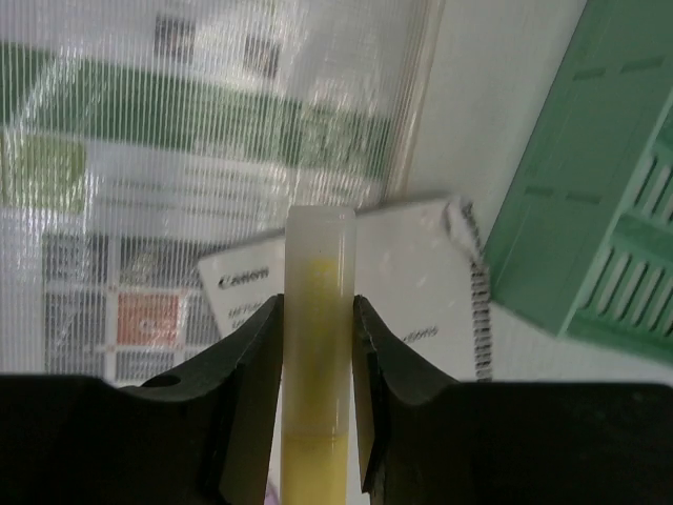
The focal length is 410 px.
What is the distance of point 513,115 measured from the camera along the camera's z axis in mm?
288

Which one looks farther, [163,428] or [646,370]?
[646,370]

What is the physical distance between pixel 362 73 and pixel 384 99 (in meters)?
0.021

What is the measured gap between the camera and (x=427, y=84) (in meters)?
0.262

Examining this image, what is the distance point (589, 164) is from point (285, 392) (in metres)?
0.224

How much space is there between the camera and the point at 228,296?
0.250 meters

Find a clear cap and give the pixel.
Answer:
(318, 274)

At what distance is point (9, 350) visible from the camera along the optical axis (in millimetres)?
231

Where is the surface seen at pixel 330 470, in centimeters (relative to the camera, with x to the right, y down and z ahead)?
(-0.2, 7.4, 14.2)

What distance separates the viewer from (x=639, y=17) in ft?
0.793

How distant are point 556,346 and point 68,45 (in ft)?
1.329

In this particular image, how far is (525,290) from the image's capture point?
0.872 feet

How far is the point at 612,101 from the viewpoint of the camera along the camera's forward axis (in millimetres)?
243

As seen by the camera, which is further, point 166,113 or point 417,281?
point 417,281

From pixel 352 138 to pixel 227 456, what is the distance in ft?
0.719

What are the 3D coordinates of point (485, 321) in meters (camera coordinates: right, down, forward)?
(0.107, 0.045, 0.297)

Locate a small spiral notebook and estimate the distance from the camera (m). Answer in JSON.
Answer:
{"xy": [421, 274], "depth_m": 0.275}

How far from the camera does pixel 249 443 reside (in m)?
0.081

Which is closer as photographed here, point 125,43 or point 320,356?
point 320,356
